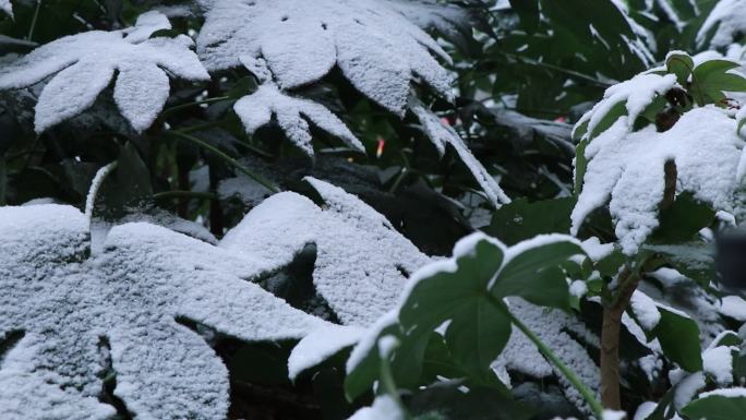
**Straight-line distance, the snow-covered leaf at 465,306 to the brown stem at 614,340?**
Around 25 centimetres, point to point.

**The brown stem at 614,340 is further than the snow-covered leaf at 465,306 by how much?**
19 centimetres, approximately.

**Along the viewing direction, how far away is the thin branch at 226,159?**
160 centimetres.

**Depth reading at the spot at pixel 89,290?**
The camera is 118 centimetres from the spot at pixel 89,290.

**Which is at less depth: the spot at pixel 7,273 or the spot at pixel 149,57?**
The spot at pixel 7,273 is in front.

